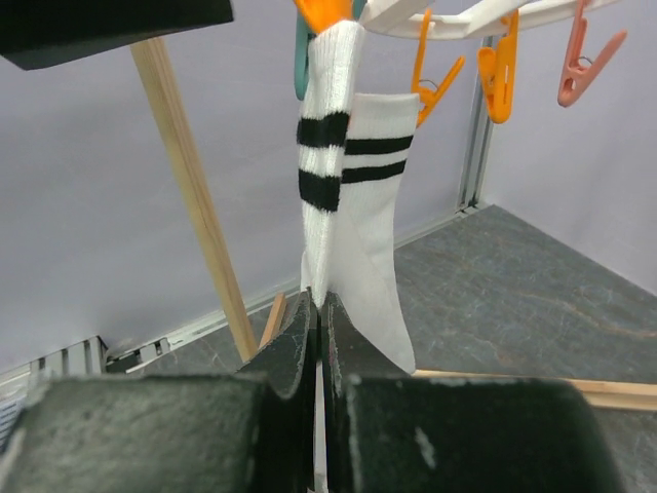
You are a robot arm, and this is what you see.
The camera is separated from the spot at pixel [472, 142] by 751 millimetres.
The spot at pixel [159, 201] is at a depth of 532 millimetres.
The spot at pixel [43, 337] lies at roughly 553 millimetres from the camera.
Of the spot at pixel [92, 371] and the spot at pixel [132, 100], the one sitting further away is the spot at pixel [92, 371].
